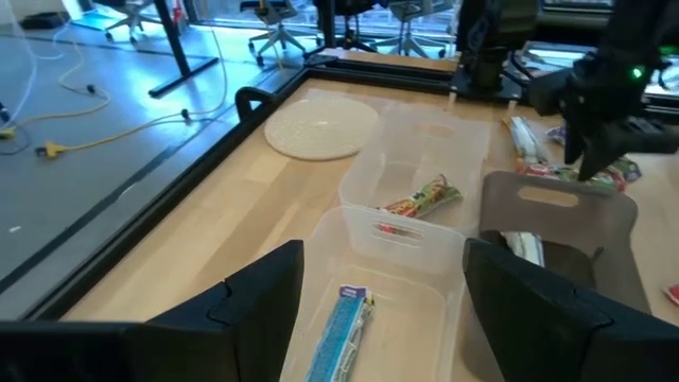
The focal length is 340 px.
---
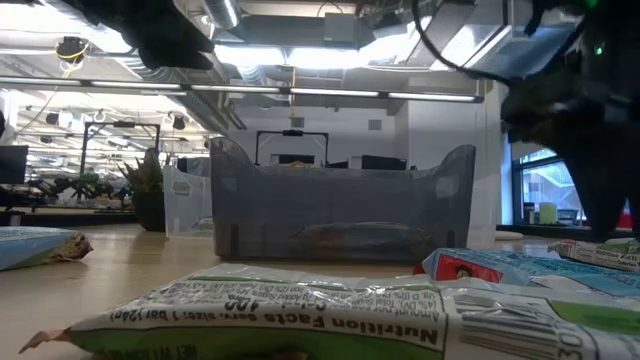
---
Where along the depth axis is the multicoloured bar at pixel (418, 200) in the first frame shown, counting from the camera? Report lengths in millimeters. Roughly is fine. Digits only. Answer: 428
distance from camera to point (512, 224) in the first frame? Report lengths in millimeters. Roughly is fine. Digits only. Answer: 395
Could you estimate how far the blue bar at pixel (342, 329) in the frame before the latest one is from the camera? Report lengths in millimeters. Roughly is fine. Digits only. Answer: 307
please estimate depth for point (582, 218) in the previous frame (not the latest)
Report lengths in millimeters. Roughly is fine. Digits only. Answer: 363
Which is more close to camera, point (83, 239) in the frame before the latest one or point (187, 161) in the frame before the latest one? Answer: point (83, 239) in the frame before the latest one
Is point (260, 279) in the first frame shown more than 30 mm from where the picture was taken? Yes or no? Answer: yes
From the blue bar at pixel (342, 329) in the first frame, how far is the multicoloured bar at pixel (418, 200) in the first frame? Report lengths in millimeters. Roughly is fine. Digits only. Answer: 192
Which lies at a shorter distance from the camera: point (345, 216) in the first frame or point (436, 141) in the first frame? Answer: point (345, 216) in the first frame
